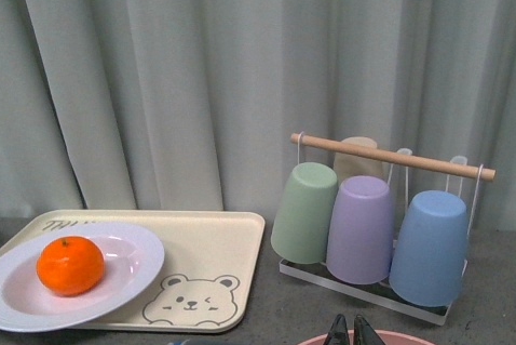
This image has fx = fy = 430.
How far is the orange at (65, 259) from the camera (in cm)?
52.7
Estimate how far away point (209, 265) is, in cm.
61.1
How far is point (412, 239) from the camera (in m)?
0.437
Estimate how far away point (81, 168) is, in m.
0.673
